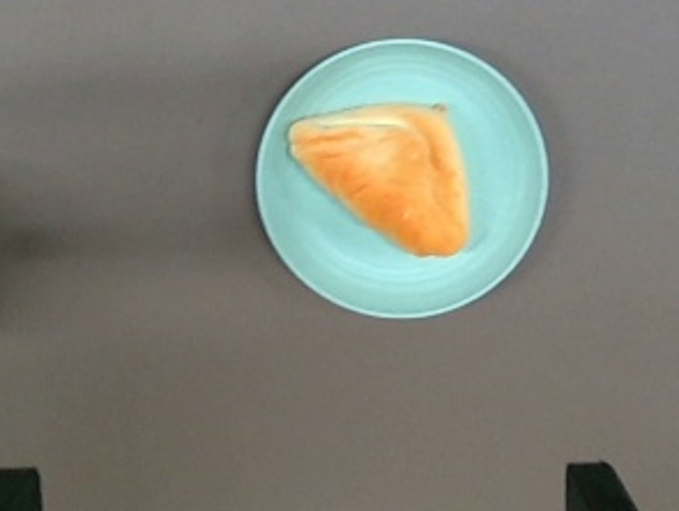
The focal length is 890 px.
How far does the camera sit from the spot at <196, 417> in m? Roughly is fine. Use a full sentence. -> The spot at <196, 417> lies at roughly 0.70 m from the camera.
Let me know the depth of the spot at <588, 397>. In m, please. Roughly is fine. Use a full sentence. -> The estimated depth of the spot at <588, 397> from the camera is 0.68 m.
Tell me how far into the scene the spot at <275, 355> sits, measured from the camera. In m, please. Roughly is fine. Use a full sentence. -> Looking through the camera, the spot at <275, 355> is about 0.68 m away.
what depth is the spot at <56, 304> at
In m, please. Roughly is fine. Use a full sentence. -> From the lens, the spot at <56, 304> is about 0.68 m away.
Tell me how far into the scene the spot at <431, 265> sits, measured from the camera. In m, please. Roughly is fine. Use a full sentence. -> The z-distance from the camera to the spot at <431, 265> is 0.64 m.
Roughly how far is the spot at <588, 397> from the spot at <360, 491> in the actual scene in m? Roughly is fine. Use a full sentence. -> The actual distance between the spot at <588, 397> and the spot at <360, 491> is close to 0.19 m.
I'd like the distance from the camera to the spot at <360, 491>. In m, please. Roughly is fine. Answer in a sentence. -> The distance between the camera and the spot at <360, 491> comes out to 0.72 m.
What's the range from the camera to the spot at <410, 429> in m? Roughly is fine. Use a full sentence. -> The camera sees the spot at <410, 429> at a depth of 0.70 m.
